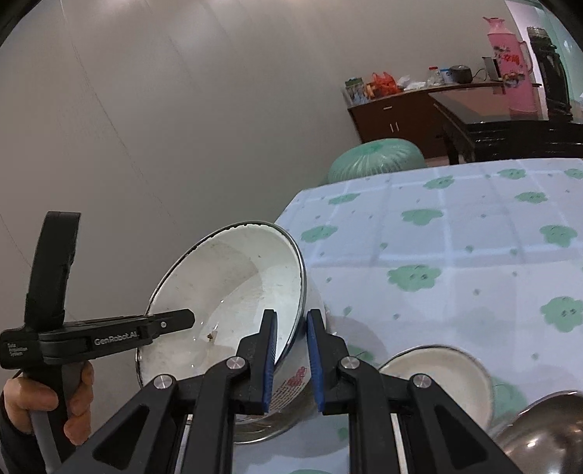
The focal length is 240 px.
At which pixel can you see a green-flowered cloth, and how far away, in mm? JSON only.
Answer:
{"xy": [461, 240], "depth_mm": 257}

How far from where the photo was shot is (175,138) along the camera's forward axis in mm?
640

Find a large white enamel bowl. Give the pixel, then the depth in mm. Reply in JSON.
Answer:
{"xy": [232, 283], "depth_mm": 222}

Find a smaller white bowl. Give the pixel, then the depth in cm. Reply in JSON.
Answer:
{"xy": [462, 382], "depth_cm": 12.3}

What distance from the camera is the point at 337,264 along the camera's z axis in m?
0.339

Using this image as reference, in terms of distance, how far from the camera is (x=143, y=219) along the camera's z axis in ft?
1.776

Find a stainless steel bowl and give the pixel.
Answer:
(263,430)

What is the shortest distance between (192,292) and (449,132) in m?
1.327

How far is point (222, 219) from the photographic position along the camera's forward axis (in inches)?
30.37

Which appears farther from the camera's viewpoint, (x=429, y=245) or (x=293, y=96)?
(x=293, y=96)

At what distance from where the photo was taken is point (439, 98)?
90.4 centimetres

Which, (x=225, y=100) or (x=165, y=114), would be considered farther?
(x=225, y=100)

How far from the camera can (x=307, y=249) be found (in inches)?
15.86

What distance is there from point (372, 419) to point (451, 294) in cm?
22.2

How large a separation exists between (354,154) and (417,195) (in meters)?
0.902

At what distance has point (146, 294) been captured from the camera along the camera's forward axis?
20.55 inches

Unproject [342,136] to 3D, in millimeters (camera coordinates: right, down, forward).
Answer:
(439, -876, 1906)

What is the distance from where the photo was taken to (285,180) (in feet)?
3.599

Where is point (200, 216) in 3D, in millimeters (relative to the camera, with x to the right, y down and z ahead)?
(-280, -65, 698)

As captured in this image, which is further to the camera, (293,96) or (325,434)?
(293,96)

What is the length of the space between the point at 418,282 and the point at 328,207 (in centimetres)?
28.1
